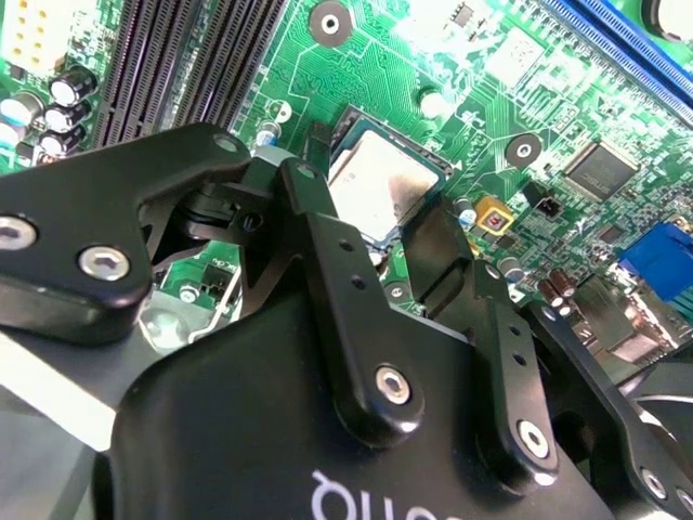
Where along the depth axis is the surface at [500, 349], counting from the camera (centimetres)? 9.0 centimetres
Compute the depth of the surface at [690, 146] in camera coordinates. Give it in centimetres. 14.4 centimetres
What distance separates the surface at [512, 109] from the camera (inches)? 5.3 inches
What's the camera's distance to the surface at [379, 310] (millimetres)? 80 millimetres
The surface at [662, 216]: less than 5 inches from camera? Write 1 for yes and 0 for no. 0
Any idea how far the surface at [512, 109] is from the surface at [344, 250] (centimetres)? 8.3 centimetres
